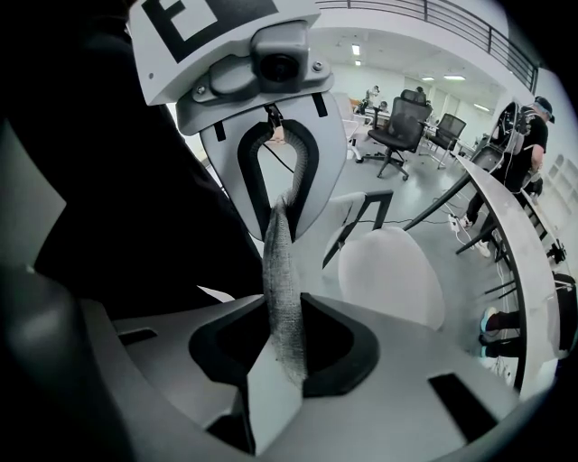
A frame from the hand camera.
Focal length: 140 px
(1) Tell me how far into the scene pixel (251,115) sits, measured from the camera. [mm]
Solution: 69 mm
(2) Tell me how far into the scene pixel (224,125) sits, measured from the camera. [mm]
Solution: 71 mm
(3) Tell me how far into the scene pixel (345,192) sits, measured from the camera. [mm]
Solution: 1347 mm
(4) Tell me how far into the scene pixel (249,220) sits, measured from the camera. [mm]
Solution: 102 mm
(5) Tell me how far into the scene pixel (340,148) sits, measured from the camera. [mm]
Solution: 82 mm
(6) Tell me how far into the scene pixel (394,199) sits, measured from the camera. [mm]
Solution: 1214 mm
